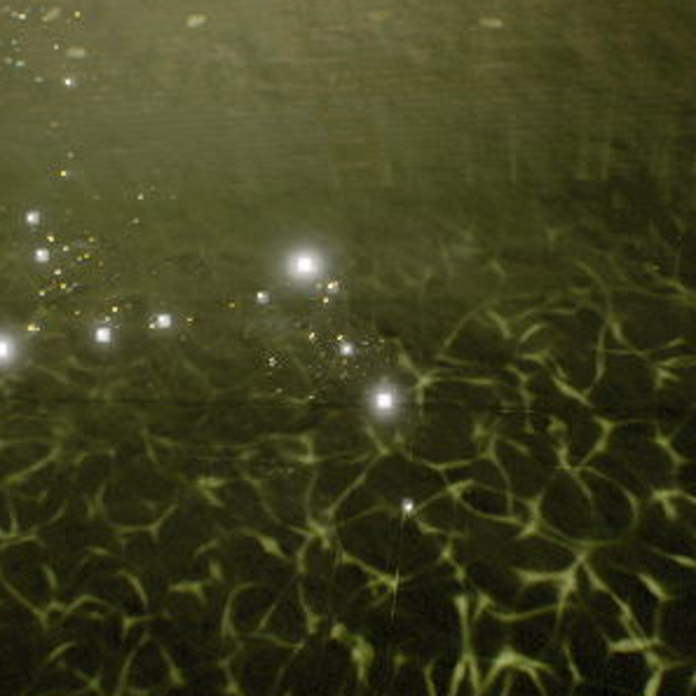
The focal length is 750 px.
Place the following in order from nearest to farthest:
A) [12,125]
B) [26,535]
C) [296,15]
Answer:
[296,15], [26,535], [12,125]

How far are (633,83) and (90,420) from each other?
6798mm

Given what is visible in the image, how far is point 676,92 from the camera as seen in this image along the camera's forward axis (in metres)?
7.11

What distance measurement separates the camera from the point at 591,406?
24.4 feet

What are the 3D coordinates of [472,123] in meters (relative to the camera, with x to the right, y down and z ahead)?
(1.30, -2.30, 7.78)

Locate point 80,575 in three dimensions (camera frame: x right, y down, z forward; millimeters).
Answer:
(-2737, 2363, 7857)

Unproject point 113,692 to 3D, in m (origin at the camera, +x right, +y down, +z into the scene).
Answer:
(-2.18, 3.25, 7.07)

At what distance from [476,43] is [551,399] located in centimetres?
352

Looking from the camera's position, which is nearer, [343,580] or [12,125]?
[343,580]

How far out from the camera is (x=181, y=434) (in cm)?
841

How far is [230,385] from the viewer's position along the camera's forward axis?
8.53m

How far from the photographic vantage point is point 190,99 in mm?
8150

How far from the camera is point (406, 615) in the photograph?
6.72m

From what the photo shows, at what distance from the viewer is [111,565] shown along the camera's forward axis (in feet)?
25.8

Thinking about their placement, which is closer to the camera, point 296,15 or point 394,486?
point 296,15

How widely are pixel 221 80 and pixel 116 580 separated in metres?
5.20

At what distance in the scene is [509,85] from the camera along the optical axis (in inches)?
290

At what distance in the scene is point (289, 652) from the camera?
6.89 meters

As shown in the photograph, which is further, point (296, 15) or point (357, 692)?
point (296, 15)

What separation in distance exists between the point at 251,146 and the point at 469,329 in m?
3.15

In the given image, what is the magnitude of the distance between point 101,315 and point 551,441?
5.54 meters

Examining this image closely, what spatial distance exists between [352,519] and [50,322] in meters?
4.67

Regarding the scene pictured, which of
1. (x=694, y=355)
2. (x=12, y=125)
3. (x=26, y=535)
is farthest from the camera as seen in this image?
(x=12, y=125)
